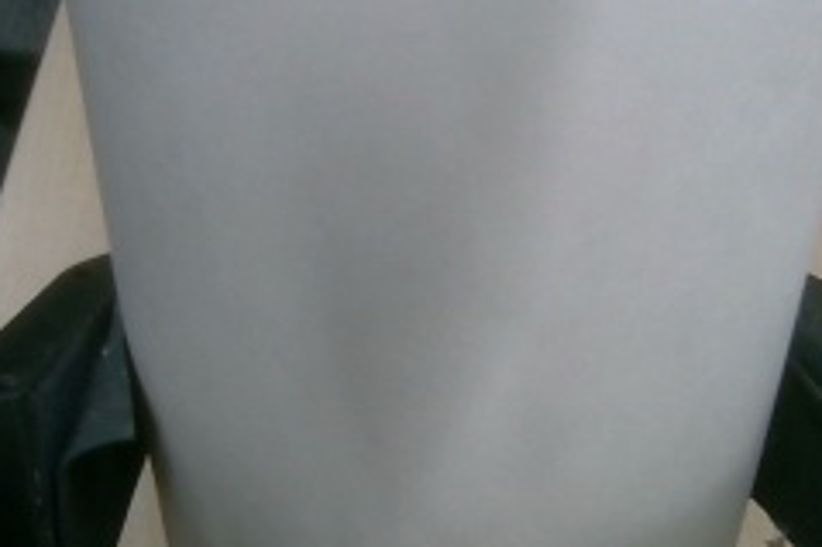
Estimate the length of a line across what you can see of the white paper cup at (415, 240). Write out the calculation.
True size ≈ 5.8 cm
Edge pixels: (111, 240), (813, 240)
Size in the image = 813 - 111 = 702 px
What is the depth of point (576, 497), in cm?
6.0
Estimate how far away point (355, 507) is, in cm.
6.1
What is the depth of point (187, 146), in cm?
5.3
